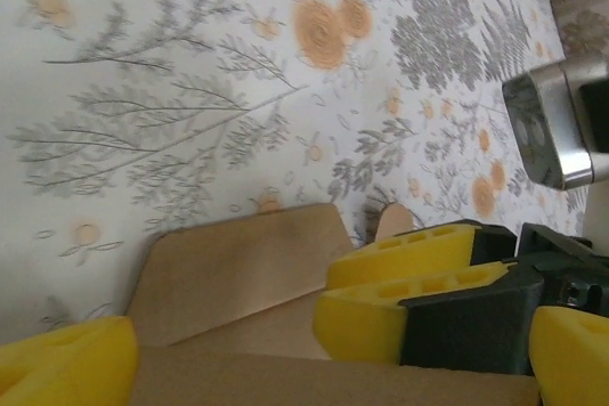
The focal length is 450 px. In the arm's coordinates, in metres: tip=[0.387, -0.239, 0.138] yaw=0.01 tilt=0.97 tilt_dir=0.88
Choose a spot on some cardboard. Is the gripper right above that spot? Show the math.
Cardboard: at (211, 275)
Spot straight below the gripper: (125, 308)
Gap right in the image ≈ 0.038 m
Gap up in the image ≈ 0.013 m
Image right, in the arm's axes = (cos(yaw), sin(yaw)) = (cos(0.01), sin(0.01)) = (1.000, 0.010)
Image up, in the arm's axes = (-sin(yaw), cos(yaw)) = (-0.010, 1.000)
Move = gap right × image right + gap up × image up = 0.038 × (1.000, 0.010) + 0.013 × (-0.010, 1.000) = (0.038, 0.013) m
Goal = tip + move = (0.387, -0.239) + (0.038, 0.013) = (0.425, -0.226) m
Distance to move = √(0.038² + 0.013²) = 0.040 m
Lined up (within 0.02 m)? 0.040 ≥ 0.02, so no
